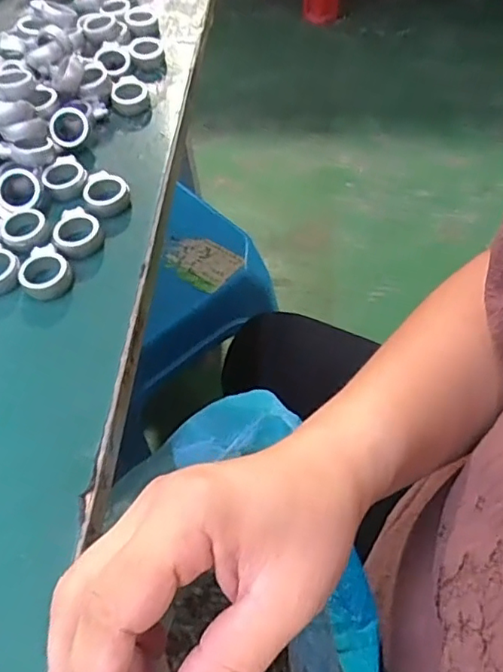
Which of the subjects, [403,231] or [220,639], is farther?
[403,231]

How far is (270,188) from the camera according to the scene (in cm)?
134.9

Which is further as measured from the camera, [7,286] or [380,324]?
[380,324]

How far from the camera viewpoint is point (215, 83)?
159.1cm

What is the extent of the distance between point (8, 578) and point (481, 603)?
0.180 m

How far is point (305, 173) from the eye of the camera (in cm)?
139.1

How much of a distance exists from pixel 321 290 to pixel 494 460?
0.992 metres

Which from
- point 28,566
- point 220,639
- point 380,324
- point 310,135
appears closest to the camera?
point 220,639

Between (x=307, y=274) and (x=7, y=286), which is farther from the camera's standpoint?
(x=307, y=274)

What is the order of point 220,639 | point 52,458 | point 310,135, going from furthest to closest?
point 310,135, point 52,458, point 220,639

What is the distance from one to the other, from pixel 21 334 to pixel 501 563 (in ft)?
0.794

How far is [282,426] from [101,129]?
23.1cm

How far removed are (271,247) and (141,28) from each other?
0.826m

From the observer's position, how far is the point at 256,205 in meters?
1.325

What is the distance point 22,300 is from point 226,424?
132 mm

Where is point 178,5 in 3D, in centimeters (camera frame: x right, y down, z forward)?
(-5.9, -27.0, 46.5)

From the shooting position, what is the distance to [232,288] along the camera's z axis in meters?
0.625

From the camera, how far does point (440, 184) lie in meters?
1.353

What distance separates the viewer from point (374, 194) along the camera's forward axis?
1347 mm

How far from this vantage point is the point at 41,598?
22.3cm

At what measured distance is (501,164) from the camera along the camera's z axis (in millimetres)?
1440

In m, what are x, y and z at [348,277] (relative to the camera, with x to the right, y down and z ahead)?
(0.212, -0.127, 1.225)

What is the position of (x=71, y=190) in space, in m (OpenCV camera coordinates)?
(-0.107, -0.087, 0.345)
